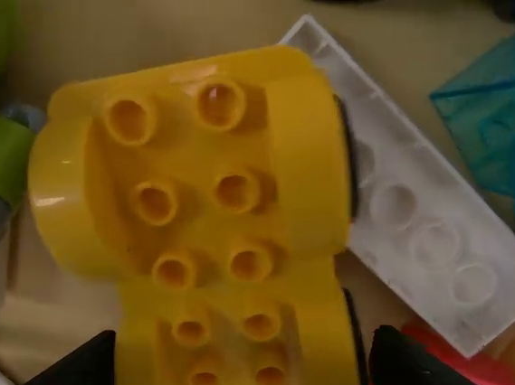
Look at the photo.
As the wrist camera sees it, which direction, left or right, takes the gripper away from contact with the teal block at column 491, row 117? Answer: Left
Would turning the camera to the left make the long white block at column 419, row 208 drift toward the edge of the frame? Answer: Yes
If this image is rotated 90 degrees clockwise, would the long white block at column 419, row 208 end up below or above the gripper? Answer: Below
Which side edge of the image, right or left, would the teal block at column 491, row 117 reach if pushed sideways along the longest route out? Answer: Left
